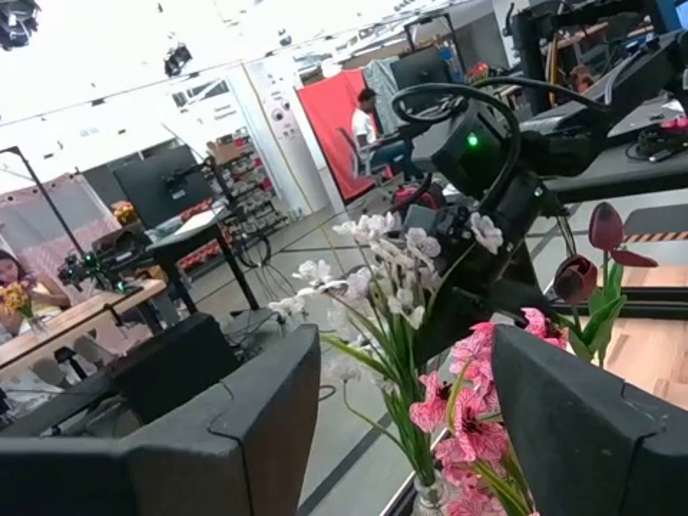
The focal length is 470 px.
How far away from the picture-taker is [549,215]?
0.448 metres

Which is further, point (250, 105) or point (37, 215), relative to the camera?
point (250, 105)

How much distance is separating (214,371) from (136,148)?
3.032 meters

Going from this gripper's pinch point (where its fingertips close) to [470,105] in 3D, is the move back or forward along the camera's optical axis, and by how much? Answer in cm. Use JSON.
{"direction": "forward", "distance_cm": 28.7}

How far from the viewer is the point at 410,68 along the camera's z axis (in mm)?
3829

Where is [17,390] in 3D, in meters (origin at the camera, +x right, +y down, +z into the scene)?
(-1.930, 0.786, 2.806)

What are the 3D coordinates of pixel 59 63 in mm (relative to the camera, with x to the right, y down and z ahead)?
(-2577, -1761, 4306)

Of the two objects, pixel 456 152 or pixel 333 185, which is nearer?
pixel 456 152

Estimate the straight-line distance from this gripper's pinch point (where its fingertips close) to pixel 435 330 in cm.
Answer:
29.0

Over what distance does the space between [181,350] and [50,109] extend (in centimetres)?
304.6

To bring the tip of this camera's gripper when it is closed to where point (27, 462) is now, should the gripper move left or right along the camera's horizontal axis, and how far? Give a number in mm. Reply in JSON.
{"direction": "left", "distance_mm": 40}

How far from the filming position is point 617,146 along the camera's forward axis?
3.707ft

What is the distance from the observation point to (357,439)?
210.6cm

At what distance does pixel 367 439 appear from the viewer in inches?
81.64

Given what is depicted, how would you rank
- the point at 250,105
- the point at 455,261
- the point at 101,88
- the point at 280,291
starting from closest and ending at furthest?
the point at 455,261
the point at 280,291
the point at 101,88
the point at 250,105

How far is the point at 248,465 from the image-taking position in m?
0.060

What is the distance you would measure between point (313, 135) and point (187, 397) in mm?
4001

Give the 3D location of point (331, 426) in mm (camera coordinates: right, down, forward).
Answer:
(-59, 830, 2281)

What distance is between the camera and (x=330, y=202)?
615.3 cm

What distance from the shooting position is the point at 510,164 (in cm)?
39.6

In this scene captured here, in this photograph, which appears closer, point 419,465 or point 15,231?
point 419,465

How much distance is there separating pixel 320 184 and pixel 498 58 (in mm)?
2581

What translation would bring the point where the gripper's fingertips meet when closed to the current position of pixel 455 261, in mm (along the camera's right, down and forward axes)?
(74, -17, 261)

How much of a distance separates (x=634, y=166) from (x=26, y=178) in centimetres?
354.2

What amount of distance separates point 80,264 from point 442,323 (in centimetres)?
329.1

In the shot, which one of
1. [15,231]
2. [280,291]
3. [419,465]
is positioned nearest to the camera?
[419,465]

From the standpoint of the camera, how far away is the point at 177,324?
277.6 cm
